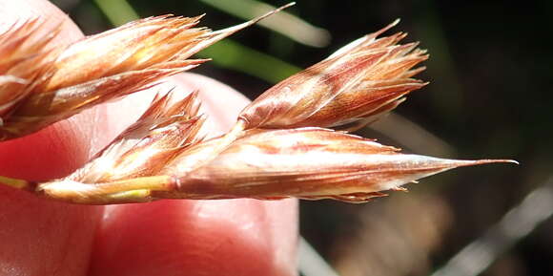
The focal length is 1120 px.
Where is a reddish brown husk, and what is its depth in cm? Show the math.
Position in the image: (305, 168)
Edge pixels: (165, 171), (488, 162)
Size in the image = sqrt((488 - 165)**2 + (171 - 162)**2) = 323 px
Physical size ~ 2.2 cm
Distance from the camera = focal length * physical size / size in the image = 1120 * 2.2 / 323 = 7.6 cm
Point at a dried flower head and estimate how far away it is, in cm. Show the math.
Position in the image: (342, 87)
Edge pixels: (247, 123), (426, 54)
Size in the image = sqrt((426 - 247)**2 + (123 - 54)**2) = 192 px
Physical size ~ 1.4 cm
Distance from the camera = focal length * physical size / size in the image = 1120 * 1.4 / 192 = 8.2 cm
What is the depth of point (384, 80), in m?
0.084
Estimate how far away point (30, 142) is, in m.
0.087
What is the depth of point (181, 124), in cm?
8.2
